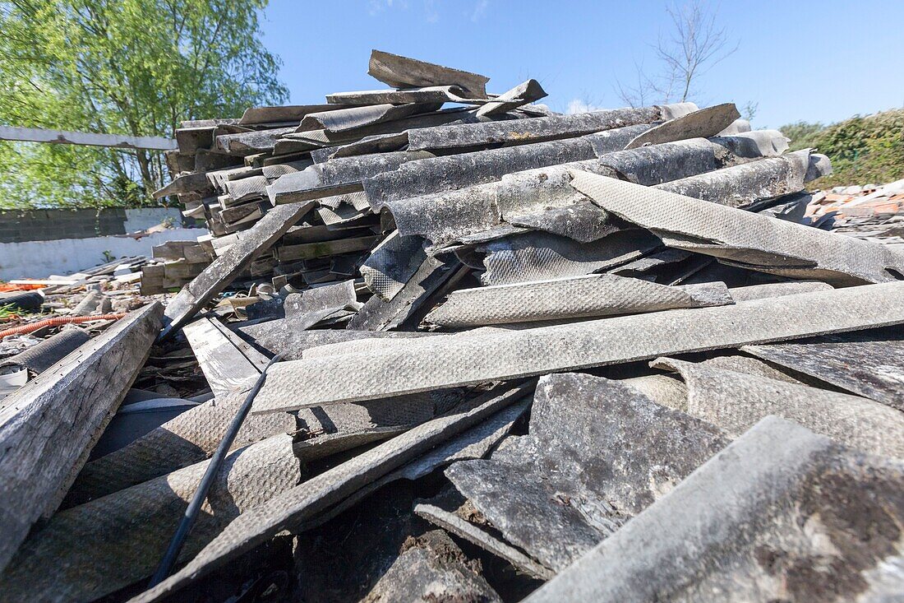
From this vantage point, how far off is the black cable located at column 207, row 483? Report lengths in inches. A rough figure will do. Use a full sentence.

The black cable located at column 207, row 483 sits 39 in from the camera.

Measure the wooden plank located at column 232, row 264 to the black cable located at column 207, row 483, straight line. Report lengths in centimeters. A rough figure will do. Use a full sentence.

As the crow flies, the wooden plank located at column 232, row 264 to the black cable located at column 207, row 483 is 116 cm.

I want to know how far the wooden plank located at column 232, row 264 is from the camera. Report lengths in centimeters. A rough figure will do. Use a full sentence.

Along the camera's viewing axis, the wooden plank located at column 232, row 264 is 198 cm out.

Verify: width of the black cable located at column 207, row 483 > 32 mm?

no

